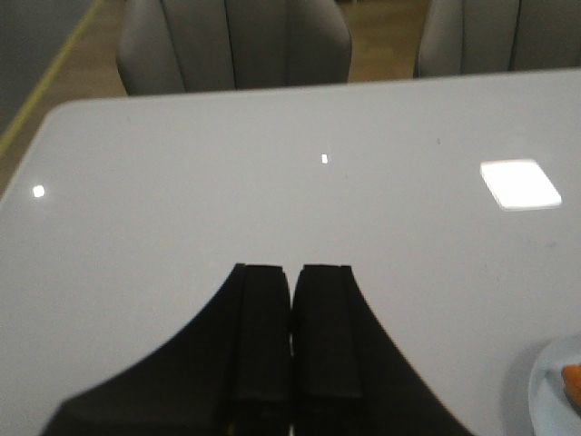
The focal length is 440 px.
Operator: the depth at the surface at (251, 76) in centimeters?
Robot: 104.6 cm
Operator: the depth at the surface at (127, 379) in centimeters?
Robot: 7.1 cm
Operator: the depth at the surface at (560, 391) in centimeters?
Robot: 39.1 cm
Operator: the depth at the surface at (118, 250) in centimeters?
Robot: 53.5 cm
